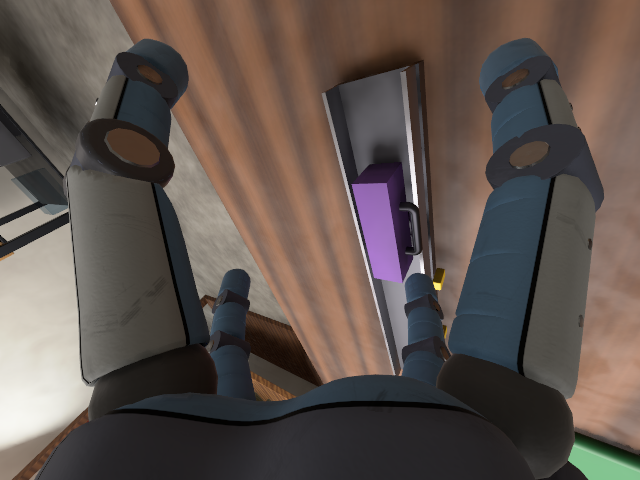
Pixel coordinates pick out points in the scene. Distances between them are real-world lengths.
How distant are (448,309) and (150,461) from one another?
9.86 inches

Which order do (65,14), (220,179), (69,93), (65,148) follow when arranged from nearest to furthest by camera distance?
(220,179) < (65,14) < (69,93) < (65,148)

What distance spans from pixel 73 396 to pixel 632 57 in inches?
180.73

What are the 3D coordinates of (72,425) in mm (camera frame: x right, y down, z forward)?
(-2092, 1568, 2231)

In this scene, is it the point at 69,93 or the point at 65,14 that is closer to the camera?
the point at 65,14

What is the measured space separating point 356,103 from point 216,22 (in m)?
0.118

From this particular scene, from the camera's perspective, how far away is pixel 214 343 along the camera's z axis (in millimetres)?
127

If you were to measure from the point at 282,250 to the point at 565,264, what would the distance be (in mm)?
288

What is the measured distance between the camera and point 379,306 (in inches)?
9.73

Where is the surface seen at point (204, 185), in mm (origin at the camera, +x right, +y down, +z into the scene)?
(-737, -348, 1685)

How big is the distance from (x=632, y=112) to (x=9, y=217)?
3.462 m

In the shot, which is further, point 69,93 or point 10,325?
point 10,325

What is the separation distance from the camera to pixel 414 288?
165 millimetres

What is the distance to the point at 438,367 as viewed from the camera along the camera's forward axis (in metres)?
0.113

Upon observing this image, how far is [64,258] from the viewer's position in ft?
9.437

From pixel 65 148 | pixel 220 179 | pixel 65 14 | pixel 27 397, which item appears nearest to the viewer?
pixel 220 179

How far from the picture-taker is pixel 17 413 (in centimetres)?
269.8

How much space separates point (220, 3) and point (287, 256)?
0.231 m

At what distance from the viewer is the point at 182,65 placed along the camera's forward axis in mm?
93

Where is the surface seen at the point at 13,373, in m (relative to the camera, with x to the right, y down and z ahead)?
(-3.074, 1.339, 2.648)

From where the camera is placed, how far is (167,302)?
4.7 cm

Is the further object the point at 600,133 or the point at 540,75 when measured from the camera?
the point at 600,133

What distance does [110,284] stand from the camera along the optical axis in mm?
45
